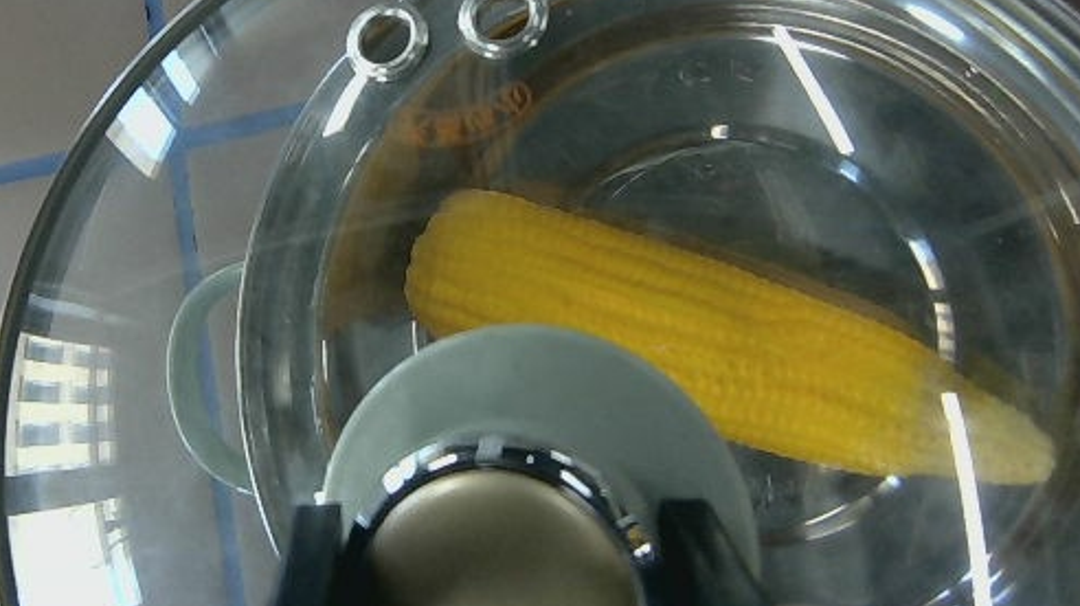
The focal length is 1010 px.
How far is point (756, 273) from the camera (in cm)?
23.3
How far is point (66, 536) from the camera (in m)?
0.227
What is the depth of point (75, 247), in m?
0.224
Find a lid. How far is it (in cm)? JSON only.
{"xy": [154, 317], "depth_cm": 24.3}
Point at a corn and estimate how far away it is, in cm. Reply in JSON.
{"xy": [729, 334], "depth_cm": 23.2}
